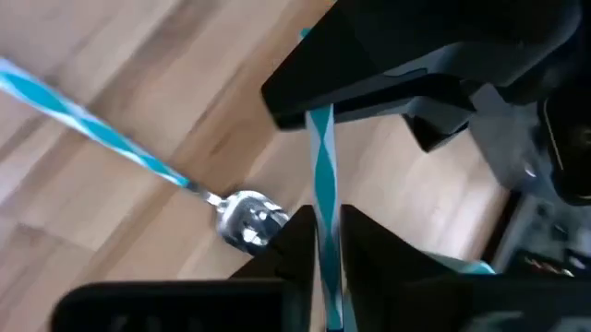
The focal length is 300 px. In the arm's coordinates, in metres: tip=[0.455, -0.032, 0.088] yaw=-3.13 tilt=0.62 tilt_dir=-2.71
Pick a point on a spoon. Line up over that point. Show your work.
Spoon: pixel (253, 218)
Where the gripper would land: (236, 181)
Gap right in the picture ≈ 0.007 m
Gap up in the picture ≈ -0.022 m
Picture right, in the arm's axes = (cos(yaw), sin(yaw)) = (cos(-3.13), sin(-3.13)) = (-1.000, -0.012)
Picture up, in the arm's axes = (-sin(yaw), cos(yaw)) = (0.012, -1.000)
Move = gap right × picture right + gap up × picture up = 0.007 × (-1.000, -0.012) + (-0.022) × (0.012, -1.000) = (-0.007, 0.022) m
Target = tip + move = (0.455, -0.032) + (-0.007, 0.022) = (0.448, -0.010) m
Distance to move = √((-0.007)² + 0.022²) = 0.023 m
Lined up already (within 0.02 m)? 0.023 ≥ 0.02, so no
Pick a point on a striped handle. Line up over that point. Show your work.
Striped handle: pixel (31, 91)
Where the gripper would land: (236, 181)
Gap right in the picture ≈ -0.091 m
Gap up in the picture ≈ 0.047 m
Picture right, in the arm's axes = (cos(yaw), sin(yaw)) = (cos(-3.13), sin(-3.13)) = (-1.000, -0.012)
Picture up, in the arm's axes = (-sin(yaw), cos(yaw)) = (0.012, -1.000)
Move = gap right × picture right + gap up × picture up = -0.091 × (-1.000, -0.012) + 0.047 × (0.012, -1.000) = (0.092, -0.046) m
Target = tip + move = (0.455, -0.032) + (0.092, -0.046) = (0.547, -0.078) m
Distance to move = √(0.092² + (-0.046)²) = 0.103 m
Lined up already (within 0.02 m)? 0.103 ≥ 0.02, so no
